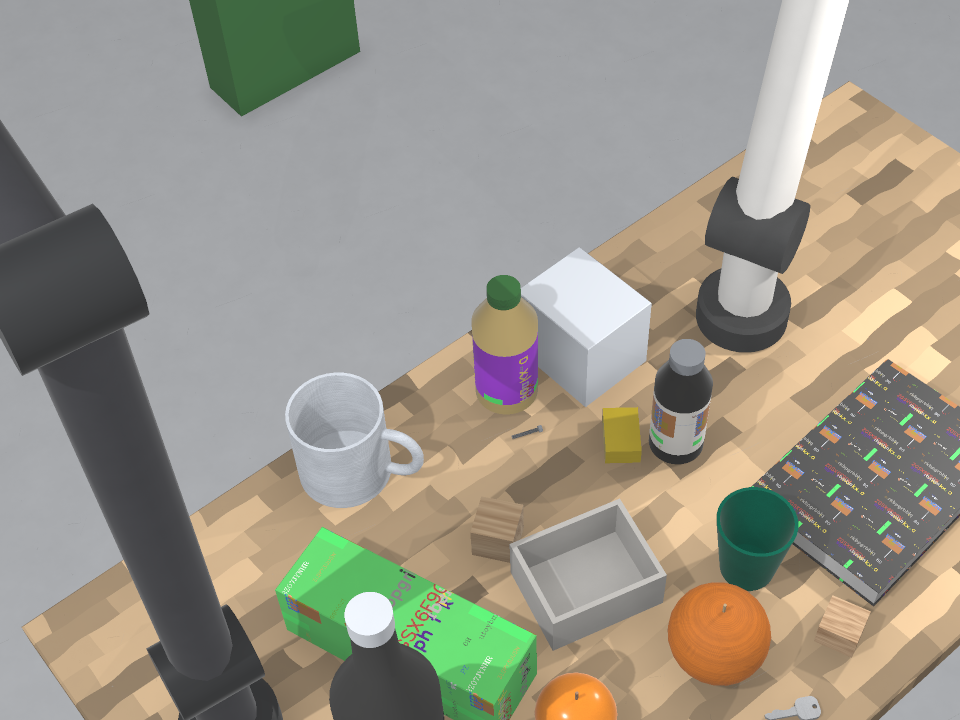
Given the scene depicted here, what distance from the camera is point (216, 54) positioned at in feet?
8.746

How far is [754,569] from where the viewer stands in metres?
1.173

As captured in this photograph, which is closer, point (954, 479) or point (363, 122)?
point (954, 479)

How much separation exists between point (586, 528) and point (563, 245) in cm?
133.4

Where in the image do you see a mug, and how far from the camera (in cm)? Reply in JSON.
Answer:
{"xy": [341, 424], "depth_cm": 131.9}

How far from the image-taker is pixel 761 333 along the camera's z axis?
1.347 m

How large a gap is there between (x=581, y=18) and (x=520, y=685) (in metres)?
2.006

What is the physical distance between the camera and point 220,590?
4.043 feet

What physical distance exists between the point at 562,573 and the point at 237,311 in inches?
52.60

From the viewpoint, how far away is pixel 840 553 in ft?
3.960

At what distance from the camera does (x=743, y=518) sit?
1.214 m

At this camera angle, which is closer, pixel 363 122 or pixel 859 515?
pixel 859 515

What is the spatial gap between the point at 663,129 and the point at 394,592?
171.1cm

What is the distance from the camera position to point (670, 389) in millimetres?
1222

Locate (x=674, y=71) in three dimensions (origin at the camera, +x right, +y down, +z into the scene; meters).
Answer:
(0.381, -0.565, 2.783)

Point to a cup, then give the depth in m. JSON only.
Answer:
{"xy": [754, 532], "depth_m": 1.226}

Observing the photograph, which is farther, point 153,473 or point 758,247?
point 758,247

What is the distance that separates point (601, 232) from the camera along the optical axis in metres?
2.527

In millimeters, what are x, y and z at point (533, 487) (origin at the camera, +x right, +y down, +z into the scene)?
(48, 115, 1287)
